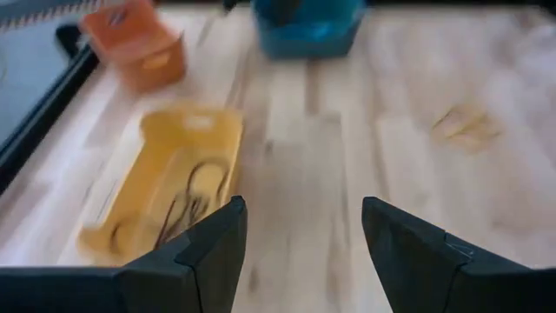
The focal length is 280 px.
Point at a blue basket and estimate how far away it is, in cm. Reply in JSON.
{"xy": [287, 40], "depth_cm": 38.4}
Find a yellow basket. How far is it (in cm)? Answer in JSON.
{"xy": [178, 186], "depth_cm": 28.8}
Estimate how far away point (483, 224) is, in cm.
26.0
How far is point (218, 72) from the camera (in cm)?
40.4
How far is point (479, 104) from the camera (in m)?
0.353
